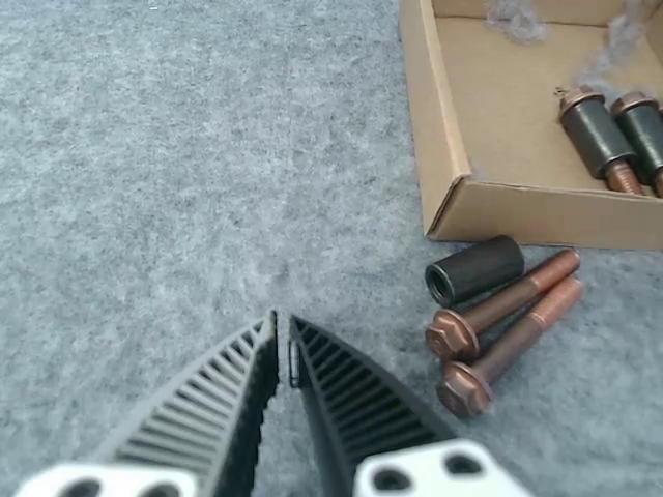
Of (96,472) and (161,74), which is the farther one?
(161,74)

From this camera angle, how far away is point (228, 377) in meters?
0.10

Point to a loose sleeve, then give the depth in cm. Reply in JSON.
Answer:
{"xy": [473, 269], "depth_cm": 17.3}

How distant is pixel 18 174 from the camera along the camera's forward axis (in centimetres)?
19.9

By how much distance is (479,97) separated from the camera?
253 mm

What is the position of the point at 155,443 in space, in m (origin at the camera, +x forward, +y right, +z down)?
(0.080, -0.028, 0.034)

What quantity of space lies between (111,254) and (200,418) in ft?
0.39

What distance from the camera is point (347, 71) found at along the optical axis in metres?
0.25

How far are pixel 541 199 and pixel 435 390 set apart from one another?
0.08 meters

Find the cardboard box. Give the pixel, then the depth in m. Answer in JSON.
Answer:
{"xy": [540, 212], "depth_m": 0.179}

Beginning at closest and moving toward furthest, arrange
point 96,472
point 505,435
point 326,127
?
point 96,472
point 505,435
point 326,127

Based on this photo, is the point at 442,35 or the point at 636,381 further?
the point at 442,35

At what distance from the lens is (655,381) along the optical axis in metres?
0.18

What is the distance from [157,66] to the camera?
0.24 metres

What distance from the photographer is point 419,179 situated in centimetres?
21.4

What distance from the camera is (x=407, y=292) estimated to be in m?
0.19

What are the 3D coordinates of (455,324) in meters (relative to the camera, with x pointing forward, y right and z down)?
(0.159, 0.045, 0.027)

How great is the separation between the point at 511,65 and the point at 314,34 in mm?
114

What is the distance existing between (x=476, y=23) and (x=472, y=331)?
0.21 m
